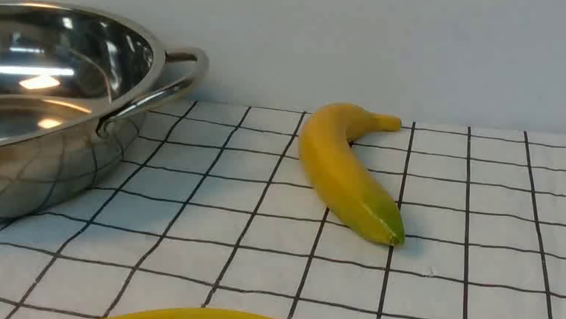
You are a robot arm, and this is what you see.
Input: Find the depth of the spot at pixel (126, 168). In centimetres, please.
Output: 52.6 cm
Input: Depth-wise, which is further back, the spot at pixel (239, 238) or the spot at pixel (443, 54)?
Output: the spot at pixel (443, 54)
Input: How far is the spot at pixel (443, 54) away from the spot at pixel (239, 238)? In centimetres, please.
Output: 24.6 cm
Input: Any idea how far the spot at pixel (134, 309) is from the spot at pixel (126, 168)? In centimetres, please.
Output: 16.4 cm
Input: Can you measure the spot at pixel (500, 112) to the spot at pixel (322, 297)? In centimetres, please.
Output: 28.0 cm
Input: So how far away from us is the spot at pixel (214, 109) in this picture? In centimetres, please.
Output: 61.3 cm
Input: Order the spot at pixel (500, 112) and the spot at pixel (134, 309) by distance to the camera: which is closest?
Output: the spot at pixel (134, 309)
